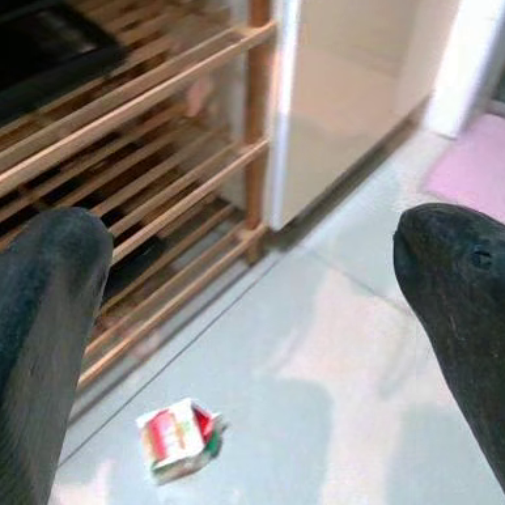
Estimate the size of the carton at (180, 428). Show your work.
Physical size ≈ 9.6 cm
Edge pixels: (171, 404), (196, 471)
Size in the image = √((196 - 171)² + (471 - 404)²) = 72 px
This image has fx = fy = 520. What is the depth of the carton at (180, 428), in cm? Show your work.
Distance = focal length × physical size / size in the image = 520 × 9.6 / 72 = 69.3 cm
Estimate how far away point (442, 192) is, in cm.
106.8
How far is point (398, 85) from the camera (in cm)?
96.6
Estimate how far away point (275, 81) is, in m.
0.716
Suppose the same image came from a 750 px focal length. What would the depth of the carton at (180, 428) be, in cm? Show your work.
Distance = focal length × physical size / size in the image = 750 × 9.6 / 72 = 100.0 cm
